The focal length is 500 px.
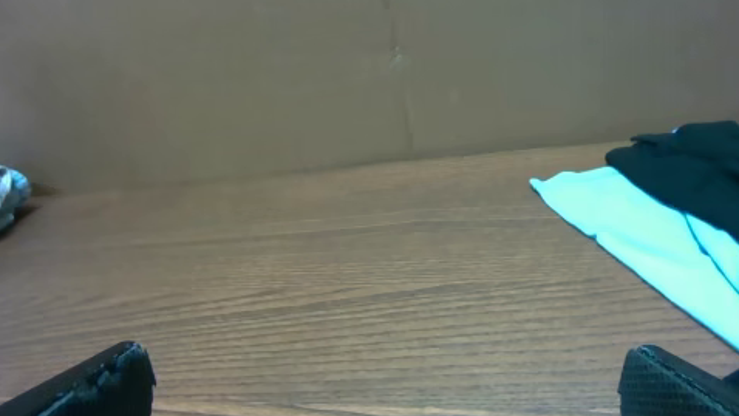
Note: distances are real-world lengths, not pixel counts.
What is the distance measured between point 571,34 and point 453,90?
142 mm

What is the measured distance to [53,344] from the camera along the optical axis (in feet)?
1.459

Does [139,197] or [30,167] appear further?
[30,167]

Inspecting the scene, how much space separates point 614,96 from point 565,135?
0.228 ft

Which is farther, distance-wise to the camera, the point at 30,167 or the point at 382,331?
the point at 30,167

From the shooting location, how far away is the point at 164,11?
59.2 centimetres

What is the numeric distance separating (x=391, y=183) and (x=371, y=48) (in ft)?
0.522

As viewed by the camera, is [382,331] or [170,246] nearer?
[382,331]

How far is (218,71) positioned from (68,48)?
20.0 cm

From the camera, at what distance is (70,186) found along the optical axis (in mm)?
772

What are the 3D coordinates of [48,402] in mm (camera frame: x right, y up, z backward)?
(-44, -27, -71)

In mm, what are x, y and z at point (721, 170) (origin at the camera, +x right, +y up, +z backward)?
(311, 33, -429)

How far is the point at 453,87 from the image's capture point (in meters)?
0.587

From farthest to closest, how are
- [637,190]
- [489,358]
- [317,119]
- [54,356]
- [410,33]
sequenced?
[317,119], [410,33], [637,190], [54,356], [489,358]

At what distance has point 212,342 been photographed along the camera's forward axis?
15.92 inches

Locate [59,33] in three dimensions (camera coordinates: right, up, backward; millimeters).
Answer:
(-390, 221, -631)

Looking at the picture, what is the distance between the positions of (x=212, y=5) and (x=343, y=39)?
158 mm

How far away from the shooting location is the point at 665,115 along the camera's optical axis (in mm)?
562

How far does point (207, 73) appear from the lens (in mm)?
626

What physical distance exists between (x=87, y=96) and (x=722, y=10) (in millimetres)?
768

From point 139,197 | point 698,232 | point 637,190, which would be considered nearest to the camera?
point 698,232

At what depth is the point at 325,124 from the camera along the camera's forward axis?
0.641 m

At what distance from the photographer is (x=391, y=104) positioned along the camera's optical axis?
0.612 metres
